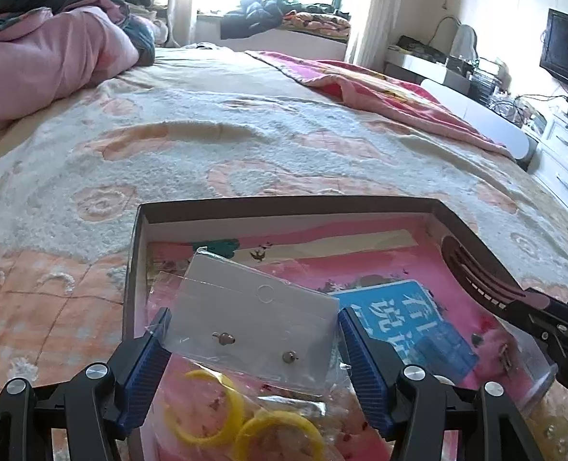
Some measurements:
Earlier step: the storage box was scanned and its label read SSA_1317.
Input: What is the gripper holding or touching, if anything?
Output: It appears to be holding a pale card with two small stud-like pieces on it, in clear plastic.
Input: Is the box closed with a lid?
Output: No, the box is open at the top.
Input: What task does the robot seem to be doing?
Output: Moving small accessories into or out of a box
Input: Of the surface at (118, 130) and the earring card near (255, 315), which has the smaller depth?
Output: The earring card near (255, 315)
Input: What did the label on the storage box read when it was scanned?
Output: SSA_1317
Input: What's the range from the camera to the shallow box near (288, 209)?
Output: Roughly 244 mm
